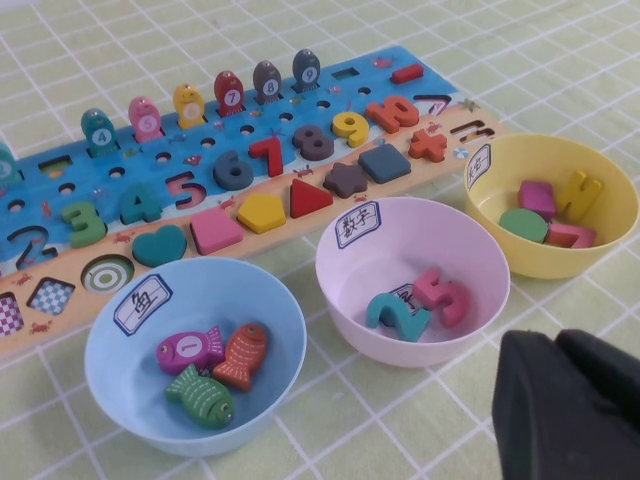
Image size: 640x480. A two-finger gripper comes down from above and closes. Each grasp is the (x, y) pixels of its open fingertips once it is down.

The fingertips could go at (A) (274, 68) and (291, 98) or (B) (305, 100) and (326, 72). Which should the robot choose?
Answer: B

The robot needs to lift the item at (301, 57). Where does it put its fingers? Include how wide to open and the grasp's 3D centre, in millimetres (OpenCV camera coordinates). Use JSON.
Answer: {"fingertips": [[274, 73], [337, 93]], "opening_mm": 65, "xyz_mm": [-15, -151, 563]}

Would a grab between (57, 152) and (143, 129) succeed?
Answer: No

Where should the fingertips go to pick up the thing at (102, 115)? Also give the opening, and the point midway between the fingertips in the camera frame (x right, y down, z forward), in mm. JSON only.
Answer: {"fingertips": [[75, 151], [127, 132]], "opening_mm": 43, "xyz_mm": [-177, -84, 492]}

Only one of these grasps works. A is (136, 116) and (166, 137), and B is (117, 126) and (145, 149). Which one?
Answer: A

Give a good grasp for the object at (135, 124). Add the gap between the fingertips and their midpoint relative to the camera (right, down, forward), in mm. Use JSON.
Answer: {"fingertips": [[127, 138], [161, 119]], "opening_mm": 34, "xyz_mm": [-146, -97, 504]}

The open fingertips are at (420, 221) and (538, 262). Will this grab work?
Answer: No

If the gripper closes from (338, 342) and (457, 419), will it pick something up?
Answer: No

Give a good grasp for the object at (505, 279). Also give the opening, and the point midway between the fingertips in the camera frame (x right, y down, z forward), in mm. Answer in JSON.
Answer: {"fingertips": [[396, 283], [506, 347]], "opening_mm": 81, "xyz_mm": [82, 44, 395]}

